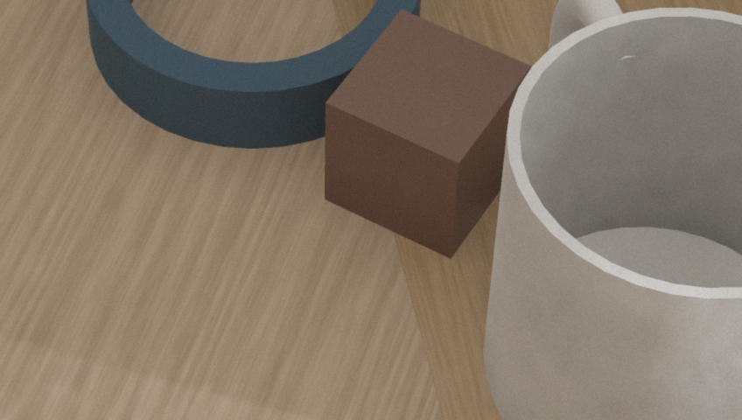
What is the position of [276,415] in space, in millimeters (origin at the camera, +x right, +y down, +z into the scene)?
(-25, 53, 578)

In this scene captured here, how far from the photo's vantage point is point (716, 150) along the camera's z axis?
58.5 cm

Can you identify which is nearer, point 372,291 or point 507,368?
point 507,368

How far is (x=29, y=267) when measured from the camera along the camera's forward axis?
606mm

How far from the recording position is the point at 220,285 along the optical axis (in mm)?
604

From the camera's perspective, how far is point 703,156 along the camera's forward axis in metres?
0.588

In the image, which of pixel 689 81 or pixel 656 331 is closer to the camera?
pixel 656 331

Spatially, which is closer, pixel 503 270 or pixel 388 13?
pixel 503 270

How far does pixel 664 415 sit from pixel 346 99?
0.125m

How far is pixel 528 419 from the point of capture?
0.563 metres

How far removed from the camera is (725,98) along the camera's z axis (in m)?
0.570

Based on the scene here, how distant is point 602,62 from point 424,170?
0.060 m

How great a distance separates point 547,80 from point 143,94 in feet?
0.458

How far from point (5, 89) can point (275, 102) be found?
8.4cm

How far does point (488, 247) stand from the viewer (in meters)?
0.614

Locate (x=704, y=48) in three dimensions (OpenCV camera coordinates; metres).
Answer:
(0.083, -0.040, 0.558)

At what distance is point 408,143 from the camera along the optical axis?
585 millimetres
